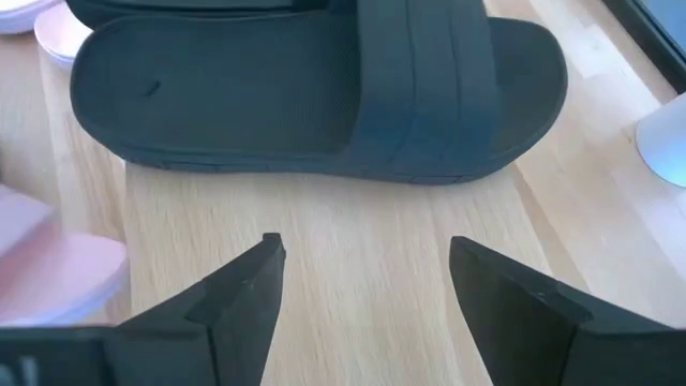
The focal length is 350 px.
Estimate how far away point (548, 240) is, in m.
0.336
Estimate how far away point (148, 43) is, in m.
0.170
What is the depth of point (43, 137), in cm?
32.6
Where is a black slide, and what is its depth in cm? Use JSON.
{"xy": [323, 86], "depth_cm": 17.5}
